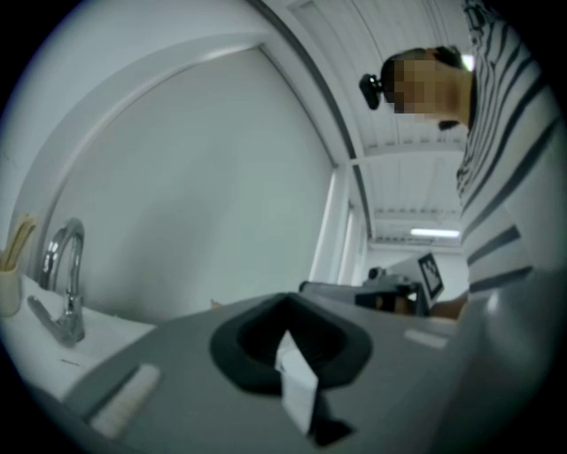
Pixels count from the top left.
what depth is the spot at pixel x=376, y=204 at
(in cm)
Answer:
248.4 cm
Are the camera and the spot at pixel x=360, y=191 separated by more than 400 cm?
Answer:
nope
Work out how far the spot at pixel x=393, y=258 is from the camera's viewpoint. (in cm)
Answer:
322.5 cm
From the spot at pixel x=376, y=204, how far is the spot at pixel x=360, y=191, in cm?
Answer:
57.7 cm
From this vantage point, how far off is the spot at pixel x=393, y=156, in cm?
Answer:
128.4 cm
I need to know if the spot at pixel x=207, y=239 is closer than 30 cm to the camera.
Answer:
nope
